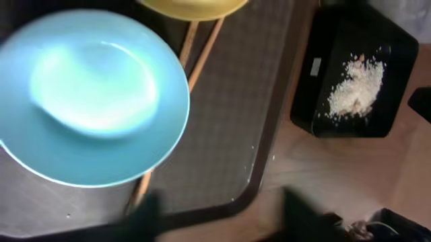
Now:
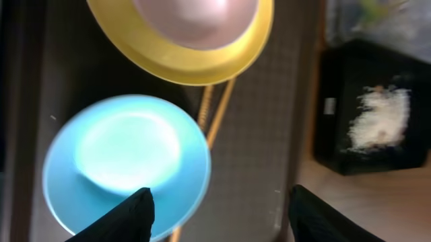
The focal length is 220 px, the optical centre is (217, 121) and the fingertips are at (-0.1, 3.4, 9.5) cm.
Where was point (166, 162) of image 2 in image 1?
[139, 105]
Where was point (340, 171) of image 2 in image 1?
[313, 133]
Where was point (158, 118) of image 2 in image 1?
[133, 52]
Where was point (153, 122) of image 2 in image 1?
[128, 56]
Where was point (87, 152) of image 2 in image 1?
[44, 82]
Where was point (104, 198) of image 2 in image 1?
[65, 136]
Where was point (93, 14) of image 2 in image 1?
out of view
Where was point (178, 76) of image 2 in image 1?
[160, 3]
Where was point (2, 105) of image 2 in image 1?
out of view
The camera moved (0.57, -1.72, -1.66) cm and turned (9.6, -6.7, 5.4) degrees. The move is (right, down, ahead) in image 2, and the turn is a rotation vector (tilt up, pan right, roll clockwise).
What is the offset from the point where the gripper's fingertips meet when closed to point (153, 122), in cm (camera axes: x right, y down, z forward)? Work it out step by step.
In image 1: (128, 56)
Lens distortion: small
Corrected for the turn = (128, 56) rotated by (-9.6, 6.7, -5.4) degrees = (155, 103)
Shift in y = 103 - 122 = -19 px
Pixels from centre = 103 - 121 = -18 px
Depth = (focal length * move down - pixels from centre * move ahead) / shift = (220 * (-1.72) - (-18) * (-1.66)) / (-19) = (-378.4 - 29.88) / (-19) = -408.28 / (-19) = 21.5 cm
Right of the camera = (x - centre x) * depth / focal length = (153 - 217) * 21.5 / 220 = -6.3 cm
Down from the camera = (y - centre y) * depth / focal length = (122 - 121) * 21.5 / 220 = 0.1 cm
Offset = (right, down, depth) - fingertips = (-6.3, 0.1, 21.5) - (-0.1, 3.4, 9.5) = (-6.2, -3.3, 12.0) cm
Between the fingers? no
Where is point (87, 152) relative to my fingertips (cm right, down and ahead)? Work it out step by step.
In image 1: (44, 82)
Lens distortion: small, but the parallax is too slight for a reliable depth
Depth ~ 19.2 cm
Right of the camera = (x - centre x) * depth / focal length = (87 - 217) * 19.2 / 220 = -11.3 cm
Down from the camera = (y - centre y) * depth / focal length = (152 - 121) * 19.2 / 220 = 2.7 cm
Offset = (right, down, depth) - fingertips = (-11.3, 2.7, 19.2) - (-0.1, 3.4, 9.5) = (-11.2, -0.7, 9.7) cm
Between the fingers? no
